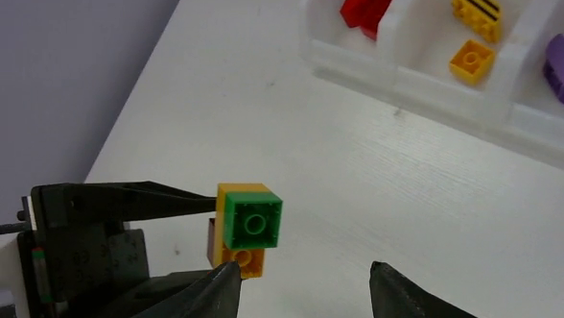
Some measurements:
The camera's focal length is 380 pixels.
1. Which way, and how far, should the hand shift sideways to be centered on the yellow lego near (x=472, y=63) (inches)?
6.6 right
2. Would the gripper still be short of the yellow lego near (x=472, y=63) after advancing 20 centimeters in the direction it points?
yes
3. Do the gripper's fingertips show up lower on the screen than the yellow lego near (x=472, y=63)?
yes
